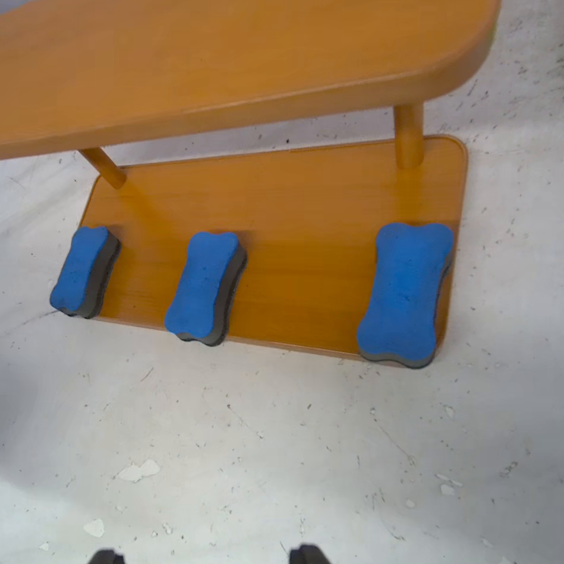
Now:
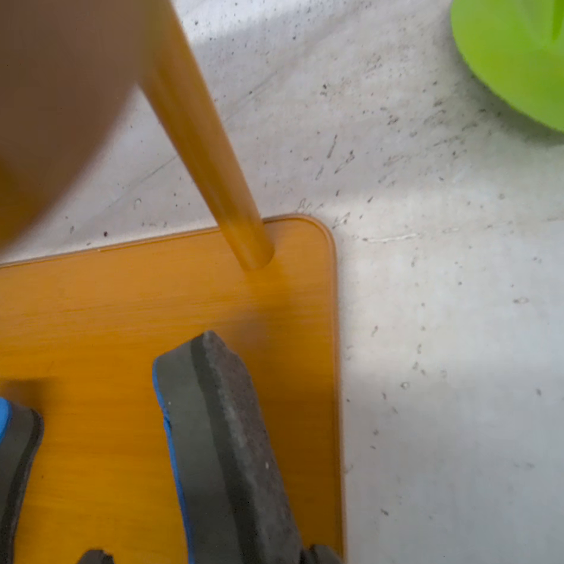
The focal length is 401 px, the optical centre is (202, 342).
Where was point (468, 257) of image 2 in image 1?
[559, 166]
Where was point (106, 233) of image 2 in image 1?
[288, 141]
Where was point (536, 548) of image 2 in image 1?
[563, 327]
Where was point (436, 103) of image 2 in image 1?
[559, 60]
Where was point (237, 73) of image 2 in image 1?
hidden
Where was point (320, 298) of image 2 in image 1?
[451, 185]
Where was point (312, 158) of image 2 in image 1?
[456, 95]
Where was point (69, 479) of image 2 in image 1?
[266, 286]
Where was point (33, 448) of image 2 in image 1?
[243, 267]
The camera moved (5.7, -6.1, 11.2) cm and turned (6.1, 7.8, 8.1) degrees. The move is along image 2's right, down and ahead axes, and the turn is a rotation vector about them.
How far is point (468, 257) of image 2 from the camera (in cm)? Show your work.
Same point in image 1: (559, 166)
Lens distortion: small, but non-square pixels can throw off triangulation
Estimated depth ≈ 14.3 cm
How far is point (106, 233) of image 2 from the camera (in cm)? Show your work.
Same point in image 1: (288, 141)
Lens distortion: small, but non-square pixels can throw off triangulation
Estimated depth ≈ 21.7 cm
